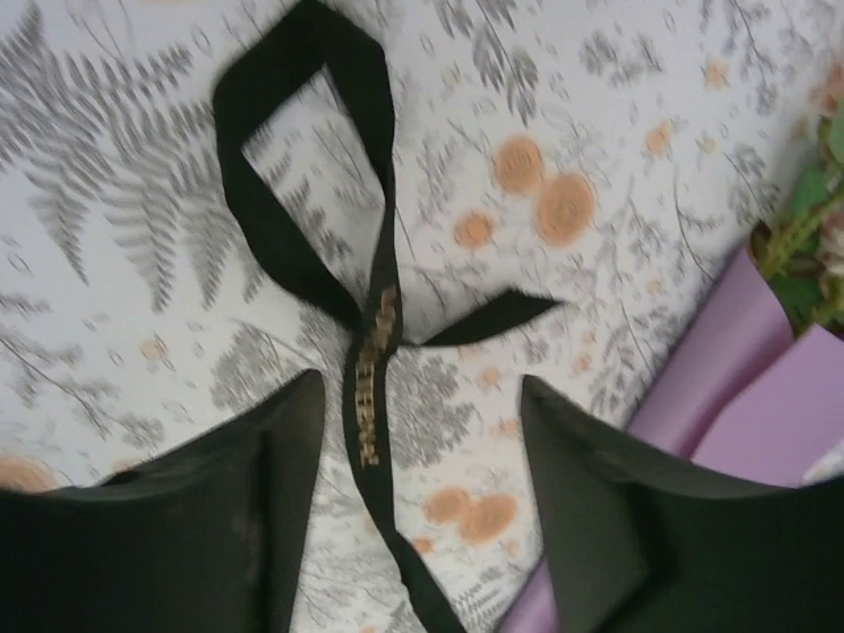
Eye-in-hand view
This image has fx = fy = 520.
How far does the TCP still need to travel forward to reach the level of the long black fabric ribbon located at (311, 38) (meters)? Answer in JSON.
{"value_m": 0.13}
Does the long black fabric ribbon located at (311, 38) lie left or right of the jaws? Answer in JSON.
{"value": "left"}
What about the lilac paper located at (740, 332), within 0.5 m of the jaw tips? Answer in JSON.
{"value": true}
